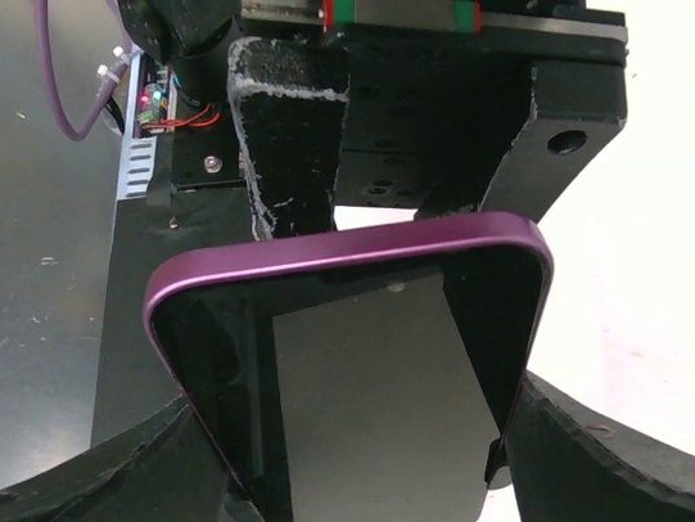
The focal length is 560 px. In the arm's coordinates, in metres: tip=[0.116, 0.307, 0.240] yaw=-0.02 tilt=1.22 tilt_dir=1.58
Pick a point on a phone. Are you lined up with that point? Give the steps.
Phone: pixel (368, 386)
Going straight down, the gripper lands at: (366, 379)
Gap right in the picture ≈ 0.004 m
Gap up in the picture ≈ -0.010 m
Picture right, in the arm's axes = (cos(yaw), sin(yaw)) = (cos(-0.02), sin(-0.02)) = (1.000, -0.020)
Picture up, in the arm's axes = (-sin(yaw), cos(yaw)) = (0.020, 1.000)
Move = gap right × picture right + gap up × picture up = 0.004 × (1.000, -0.020) + (-0.010) × (0.020, 1.000) = (0.004, -0.010) m
New position = tip + move = (0.116, 0.307) + (0.004, -0.010) = (0.120, 0.297) m
Distance to move = √(0.004² + (-0.010)²) = 0.011 m
Lined up (within 0.02 m)? 0.011 < 0.02, so yes
